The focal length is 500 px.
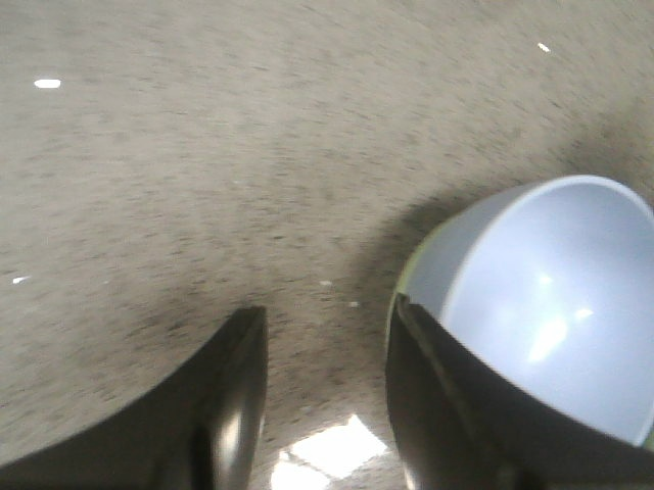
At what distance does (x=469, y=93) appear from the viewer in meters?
0.302

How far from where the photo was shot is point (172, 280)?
249 mm

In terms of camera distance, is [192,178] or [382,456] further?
[192,178]

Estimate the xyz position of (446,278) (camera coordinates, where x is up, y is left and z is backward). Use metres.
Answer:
(-0.021, -0.044, -0.188)

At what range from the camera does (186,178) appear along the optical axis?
263mm

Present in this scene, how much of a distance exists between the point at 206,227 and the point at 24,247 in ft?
0.280

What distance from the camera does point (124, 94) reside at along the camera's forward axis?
0.886ft

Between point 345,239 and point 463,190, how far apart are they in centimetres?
7.5

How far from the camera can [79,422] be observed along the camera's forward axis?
0.226 meters

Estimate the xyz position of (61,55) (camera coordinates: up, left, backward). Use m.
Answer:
(0.089, 0.142, -0.270)

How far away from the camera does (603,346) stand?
25.0cm

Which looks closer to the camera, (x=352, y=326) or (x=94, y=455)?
(x=94, y=455)

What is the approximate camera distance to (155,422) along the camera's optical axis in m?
0.070

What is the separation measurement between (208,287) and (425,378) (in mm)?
176

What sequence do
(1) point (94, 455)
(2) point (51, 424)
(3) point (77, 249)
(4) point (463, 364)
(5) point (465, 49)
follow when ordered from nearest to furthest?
1. (1) point (94, 455)
2. (4) point (463, 364)
3. (2) point (51, 424)
4. (3) point (77, 249)
5. (5) point (465, 49)

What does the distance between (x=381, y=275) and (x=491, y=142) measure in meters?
0.105

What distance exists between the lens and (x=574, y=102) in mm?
311

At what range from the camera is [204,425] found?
2.85 inches

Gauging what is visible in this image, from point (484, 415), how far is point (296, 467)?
188 mm

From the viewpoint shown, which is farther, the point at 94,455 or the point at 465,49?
the point at 465,49

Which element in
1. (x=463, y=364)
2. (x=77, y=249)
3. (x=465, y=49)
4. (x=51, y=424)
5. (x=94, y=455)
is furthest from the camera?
(x=465, y=49)

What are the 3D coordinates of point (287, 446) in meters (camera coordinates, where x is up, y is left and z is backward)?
(-0.105, 0.019, -0.237)

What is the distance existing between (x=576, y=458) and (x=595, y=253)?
0.660ft
